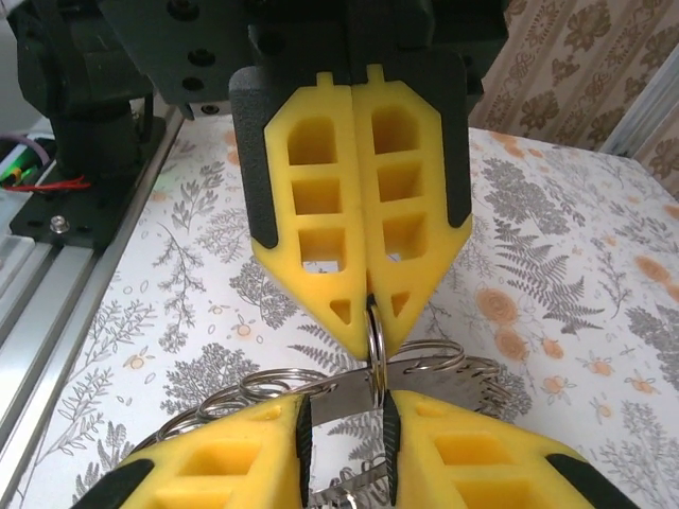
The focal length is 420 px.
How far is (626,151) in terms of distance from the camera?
0.74 metres

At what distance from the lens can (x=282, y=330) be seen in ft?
1.01

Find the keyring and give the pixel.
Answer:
(375, 338)

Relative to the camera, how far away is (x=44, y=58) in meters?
0.28

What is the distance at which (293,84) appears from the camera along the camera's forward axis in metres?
0.09

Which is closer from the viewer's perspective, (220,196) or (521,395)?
(521,395)

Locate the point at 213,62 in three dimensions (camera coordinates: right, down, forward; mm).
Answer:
(-33, -49, 105)

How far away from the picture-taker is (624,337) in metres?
0.38

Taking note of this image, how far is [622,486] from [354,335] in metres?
0.30

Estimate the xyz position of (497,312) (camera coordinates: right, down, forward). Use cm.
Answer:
(13.8, 5.2, 36.9)

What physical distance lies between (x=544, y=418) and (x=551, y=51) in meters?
0.58

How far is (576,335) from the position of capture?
369 mm

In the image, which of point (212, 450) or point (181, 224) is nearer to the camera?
point (212, 450)

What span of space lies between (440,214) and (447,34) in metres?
0.06

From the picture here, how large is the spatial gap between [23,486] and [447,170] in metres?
0.26

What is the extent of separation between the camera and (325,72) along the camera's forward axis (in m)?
0.09

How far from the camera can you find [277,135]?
90 millimetres

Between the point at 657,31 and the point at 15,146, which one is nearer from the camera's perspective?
the point at 15,146
